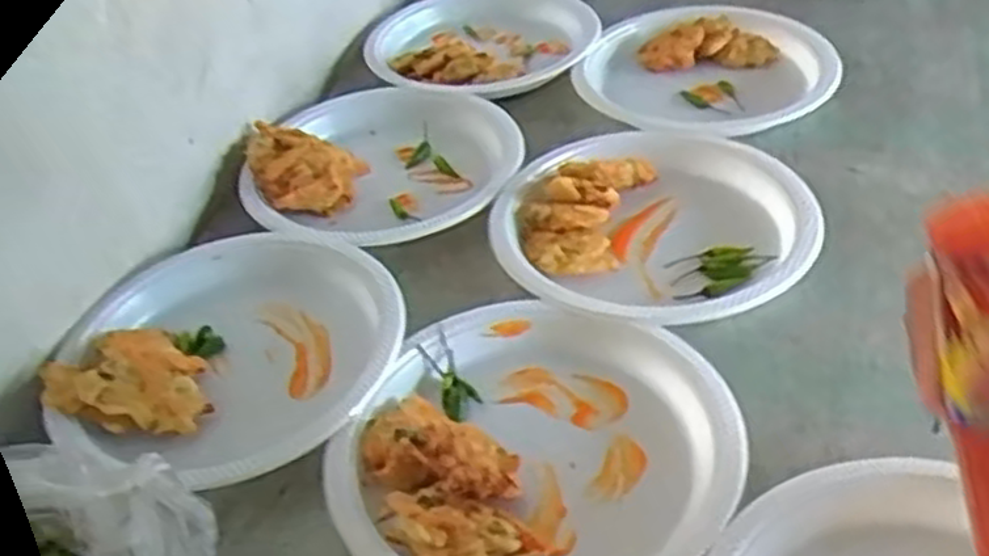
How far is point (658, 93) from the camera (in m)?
0.78
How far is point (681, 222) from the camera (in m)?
0.62
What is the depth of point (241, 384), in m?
0.55
